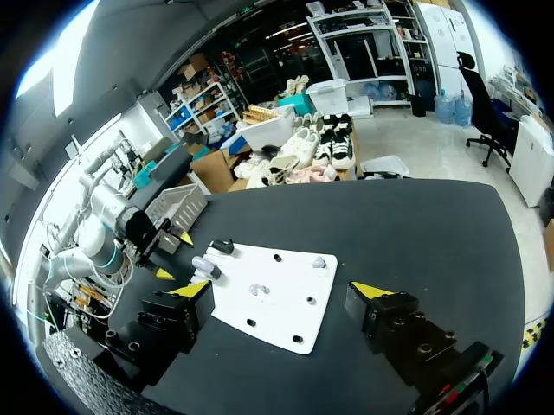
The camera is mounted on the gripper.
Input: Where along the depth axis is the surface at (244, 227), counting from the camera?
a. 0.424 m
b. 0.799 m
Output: a.
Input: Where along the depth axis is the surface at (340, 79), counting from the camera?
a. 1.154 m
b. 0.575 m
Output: a.
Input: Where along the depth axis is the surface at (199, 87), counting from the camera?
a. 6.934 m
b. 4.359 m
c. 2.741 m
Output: c.
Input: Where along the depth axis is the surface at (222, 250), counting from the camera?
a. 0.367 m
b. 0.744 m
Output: a.
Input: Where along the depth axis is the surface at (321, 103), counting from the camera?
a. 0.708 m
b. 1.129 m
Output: b.
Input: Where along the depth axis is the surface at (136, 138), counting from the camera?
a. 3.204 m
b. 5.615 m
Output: a.
